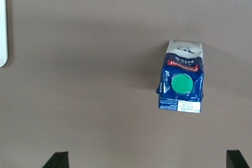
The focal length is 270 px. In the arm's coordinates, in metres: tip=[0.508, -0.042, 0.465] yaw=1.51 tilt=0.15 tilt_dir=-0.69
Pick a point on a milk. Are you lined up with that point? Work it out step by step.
Milk: pixel (181, 85)
Where the gripper would land: (176, 36)
Error right in the picture ≈ 0.017 m
Error up in the picture ≈ -0.046 m
Picture right, in the arm's axes = (cos(yaw), sin(yaw)) = (cos(1.51), sin(1.51)) = (0.061, 0.998)
Picture up, in the arm's axes = (-sin(yaw), cos(yaw)) = (-0.998, 0.061)
Move = error right × picture right + error up × picture up = 0.017 × (0.061, 0.998) + (-0.046) × (-0.998, 0.061) = (0.047, 0.014) m
Target = tip + move = (0.508, -0.042) + (0.047, 0.014) = (0.555, -0.028) m
Length of the move = √(0.047² + 0.014²) = 0.049 m
Lined up (within 0.02 m)? 0.049 ≥ 0.02, so no
